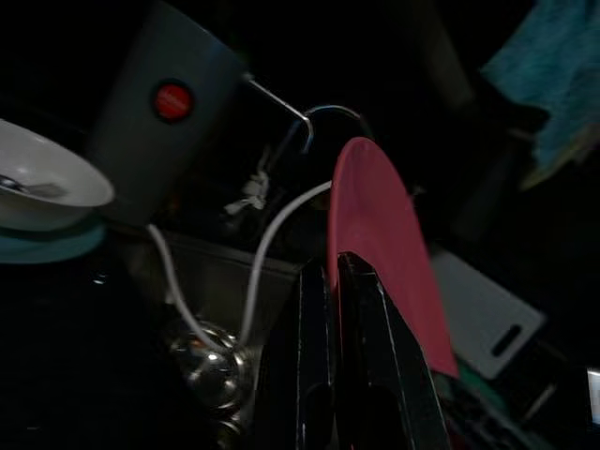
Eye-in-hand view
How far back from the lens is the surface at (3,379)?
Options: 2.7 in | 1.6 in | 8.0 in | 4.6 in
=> 8.0 in
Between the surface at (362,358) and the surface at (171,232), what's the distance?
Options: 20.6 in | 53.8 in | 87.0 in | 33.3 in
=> 20.6 in
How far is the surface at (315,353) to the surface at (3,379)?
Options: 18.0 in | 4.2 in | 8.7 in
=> 8.7 in
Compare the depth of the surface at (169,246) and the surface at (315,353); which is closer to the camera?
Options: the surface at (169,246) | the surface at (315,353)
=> the surface at (315,353)
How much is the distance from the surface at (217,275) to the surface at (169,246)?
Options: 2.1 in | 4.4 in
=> 4.4 in
